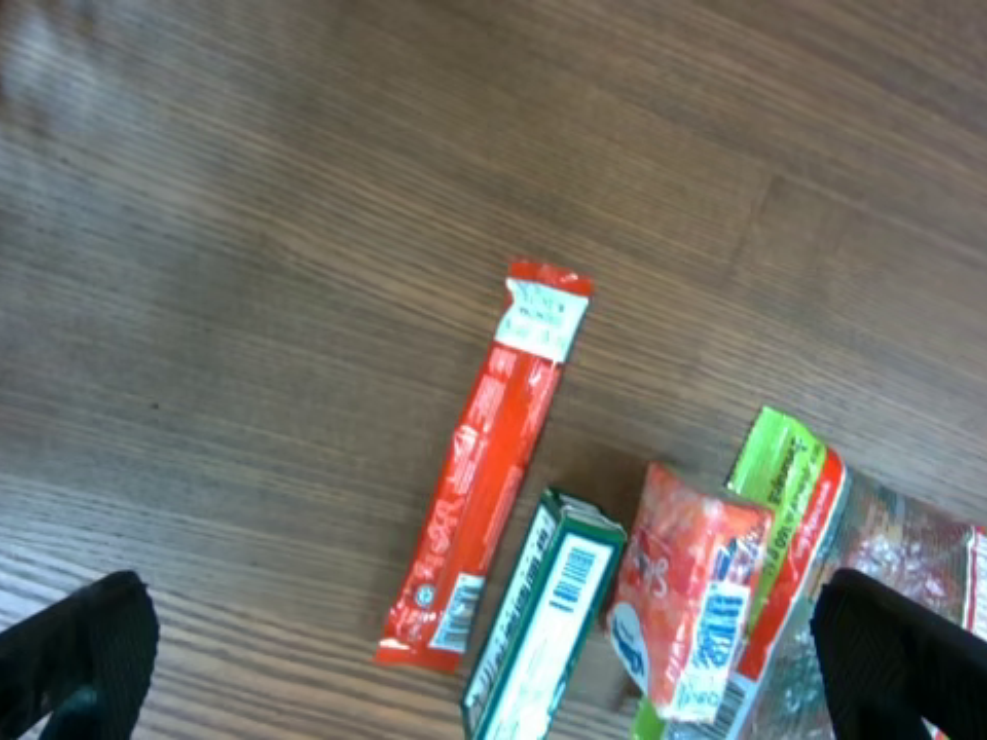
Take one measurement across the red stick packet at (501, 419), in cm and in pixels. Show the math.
True span ≈ 15.4 cm
Opposite edges: (415, 664), (555, 267)
Span in the image = sqrt((555 - 415)^2 + (664 - 267)^2) = 421 px
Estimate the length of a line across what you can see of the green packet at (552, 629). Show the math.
True span ≈ 3.1 cm
Opposite edges: (500, 609), (582, 642)
Span in the image = sqrt((582 - 500)^2 + (642 - 609)^2) = 88 px
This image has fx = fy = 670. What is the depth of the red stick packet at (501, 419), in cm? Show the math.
Depth = focal length * true span / span in the image = 670 * 15.4 / 421 = 24.5 cm
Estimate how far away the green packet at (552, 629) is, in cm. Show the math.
Depth = focal length * true span / span in the image = 670 * 3.1 / 88 = 23.6 cm
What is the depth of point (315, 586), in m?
0.242
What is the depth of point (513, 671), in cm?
22.6
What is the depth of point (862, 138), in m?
0.261
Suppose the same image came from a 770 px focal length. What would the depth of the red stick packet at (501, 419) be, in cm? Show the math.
Depth = focal length * true span / span in the image = 770 * 15.4 / 421 = 28.2 cm
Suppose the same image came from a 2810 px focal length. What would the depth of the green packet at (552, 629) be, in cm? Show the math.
Depth = focal length * true span / span in the image = 2810 * 3.1 / 88 = 99.0 cm
